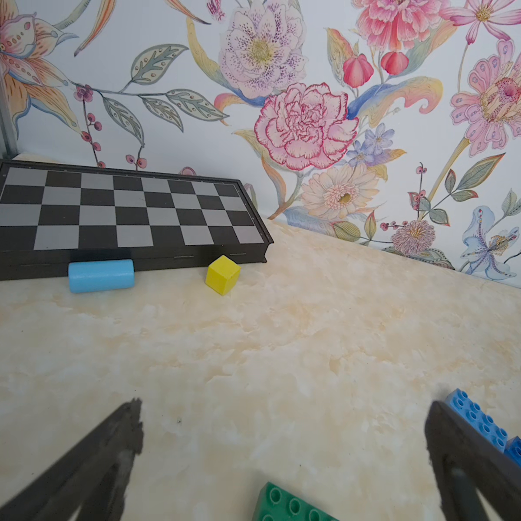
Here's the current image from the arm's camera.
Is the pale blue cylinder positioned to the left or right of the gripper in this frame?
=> Left
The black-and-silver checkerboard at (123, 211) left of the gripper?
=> Yep
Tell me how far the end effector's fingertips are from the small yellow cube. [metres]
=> 0.264 meters
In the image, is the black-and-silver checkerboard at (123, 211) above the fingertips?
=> Yep
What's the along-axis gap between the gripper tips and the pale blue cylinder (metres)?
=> 0.194 meters
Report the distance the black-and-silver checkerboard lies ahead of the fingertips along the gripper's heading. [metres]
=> 0.279 meters
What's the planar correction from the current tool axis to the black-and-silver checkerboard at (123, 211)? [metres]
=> Left 0.196 meters, down 0.029 meters
